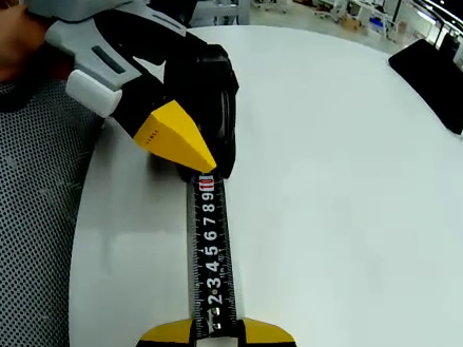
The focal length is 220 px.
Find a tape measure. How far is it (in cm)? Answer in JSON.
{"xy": [213, 302], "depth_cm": 10.9}
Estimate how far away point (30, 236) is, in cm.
13.2
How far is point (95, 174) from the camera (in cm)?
17.7
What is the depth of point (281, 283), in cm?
13.3
